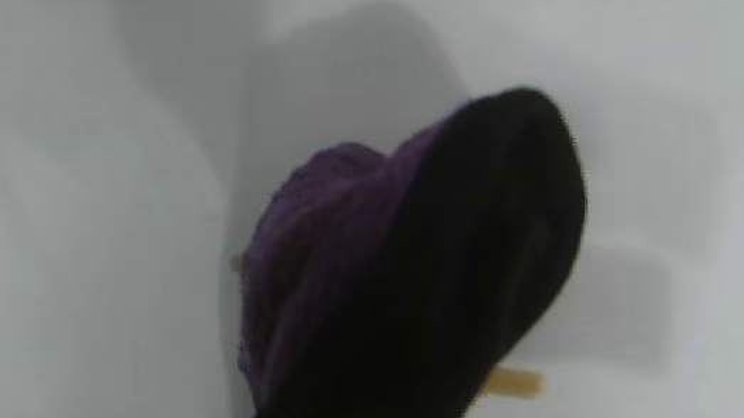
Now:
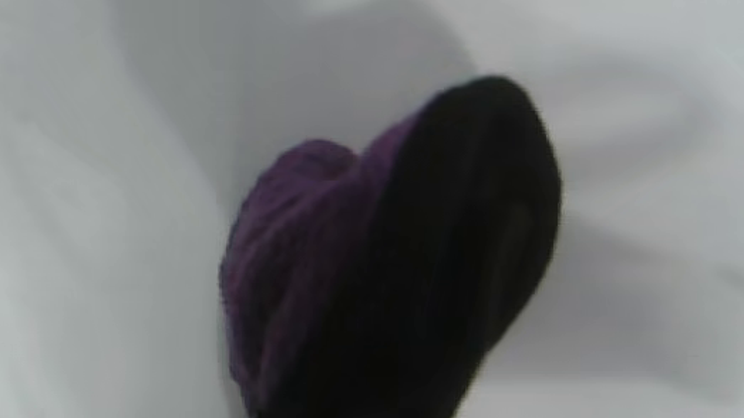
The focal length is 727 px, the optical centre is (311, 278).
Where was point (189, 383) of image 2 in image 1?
[98, 343]
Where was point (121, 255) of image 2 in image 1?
[38, 226]
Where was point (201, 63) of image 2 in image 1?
[109, 53]
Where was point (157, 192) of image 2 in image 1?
[71, 168]
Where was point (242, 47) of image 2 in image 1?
[144, 40]
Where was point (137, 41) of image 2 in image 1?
[55, 35]
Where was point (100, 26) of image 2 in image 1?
[23, 22]
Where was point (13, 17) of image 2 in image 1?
out of view
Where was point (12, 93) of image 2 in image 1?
out of view
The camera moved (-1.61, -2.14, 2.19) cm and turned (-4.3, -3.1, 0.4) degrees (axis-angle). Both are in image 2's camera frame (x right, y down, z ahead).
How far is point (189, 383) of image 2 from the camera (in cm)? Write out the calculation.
Match in image 1: (98, 343)
Lens distortion: small
Corrected for the turn = (98, 343) rotated by (4.3, 3.1, -0.4) degrees = (141, 289)
Disparity in y = 289 − 383 = -94 px
Pixels from centre = 289 − 278 = 11 px
Depth = (focal length × move down − pixels from centre × move ahead) / disparity = (727 × (-2.14) − 11 × 2.19) / (-94) = (-1555.78 − 24.09) / (-94) = -1579.87 / (-94) = 16.8 cm
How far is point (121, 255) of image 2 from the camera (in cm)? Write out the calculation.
Match in image 1: (38, 226)
Lens distortion: small
Corrected for the turn = (38, 226) rotated by (4.3, 3.1, -0.4) degrees = (80, 174)
Disparity in y = 174 − 255 = -81 px
Pixels from centre = 174 − 278 = -104 px
Depth = (focal length × move down − pixels from centre × move ahead) / disparity = (727 × (-2.14) − (-104) × 2.19) / (-81) = (-1555.78 − (-227.76)) / (-81) = -1328.02 / (-81) = 16.4 cm
